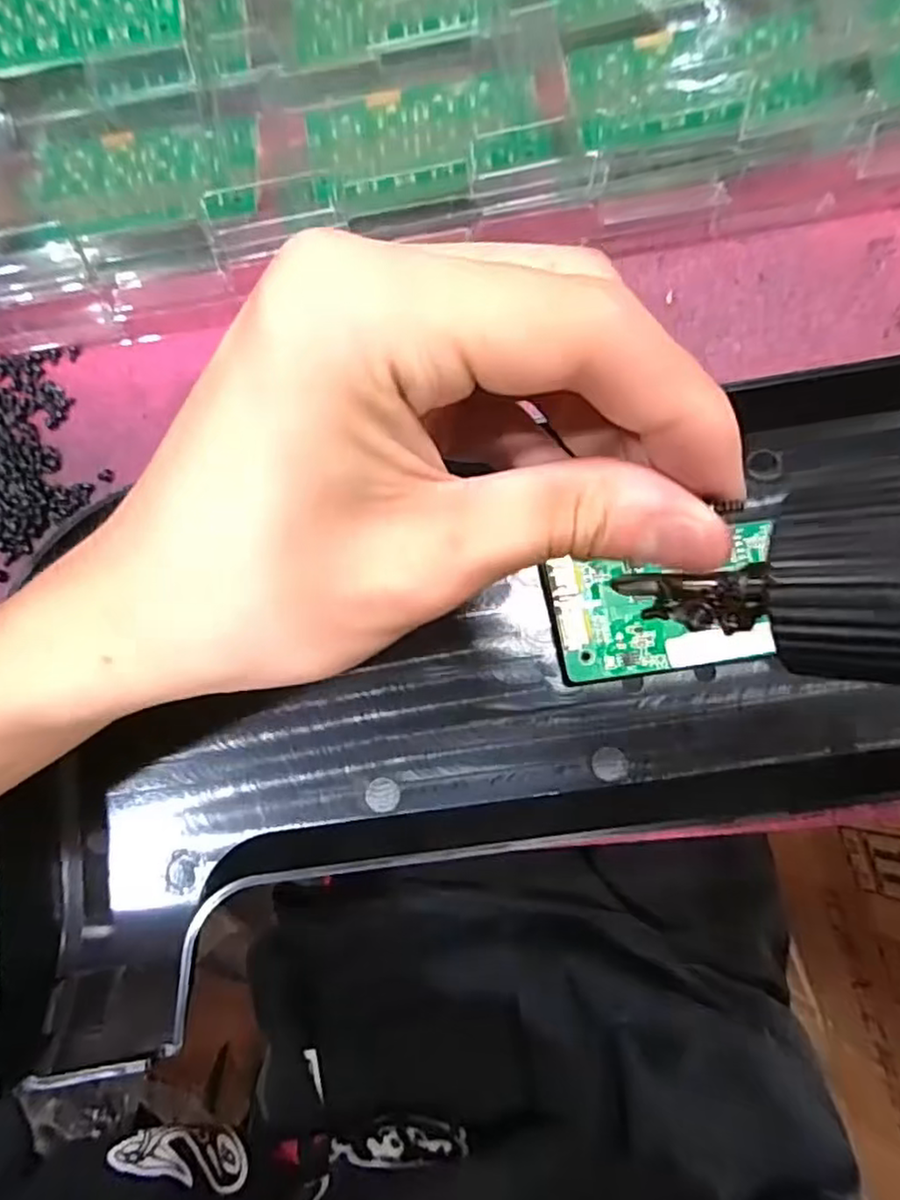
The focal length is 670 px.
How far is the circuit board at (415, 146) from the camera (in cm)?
27.4
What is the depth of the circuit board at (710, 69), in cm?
26.9
